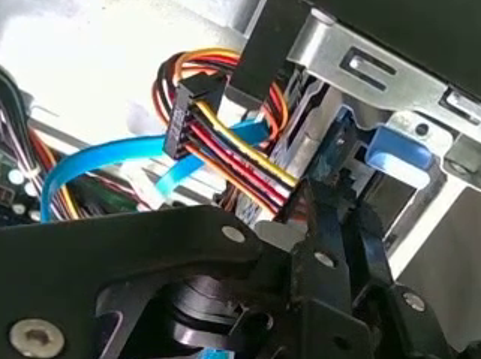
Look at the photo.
Operator: Would you mind estimating how wide the blue rail near <390, 153> is? A rough figure will do.
Robot: About 1 cm
